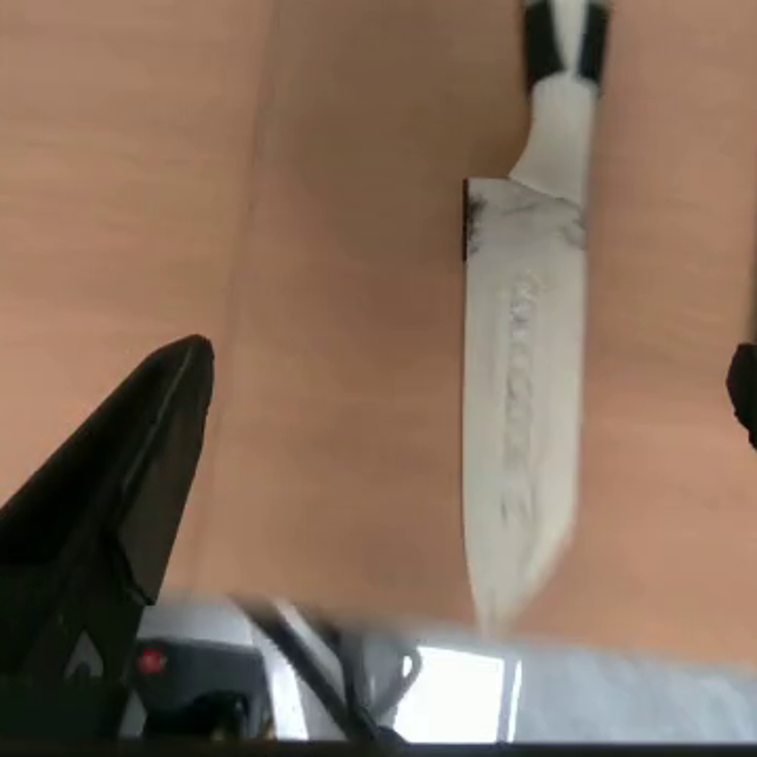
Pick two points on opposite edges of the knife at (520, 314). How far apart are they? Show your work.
Real size ≈ 4.7 cm
Opposite edges: (466, 312), (585, 318)
Size in the image = sqrt((585 - 466)^2 + (318 - 312)^2) = 119 px
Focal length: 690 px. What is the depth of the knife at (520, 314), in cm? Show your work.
Depth = focal length * real size / size in the image = 690 * 4.7 / 119 = 27.3 cm
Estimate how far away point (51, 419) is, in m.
0.267
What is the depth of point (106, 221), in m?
0.276
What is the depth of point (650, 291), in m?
0.279
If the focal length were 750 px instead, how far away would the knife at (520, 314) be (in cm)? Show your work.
Depth = focal length * real size / size in the image = 750 * 4.7 / 119 = 29.6 cm
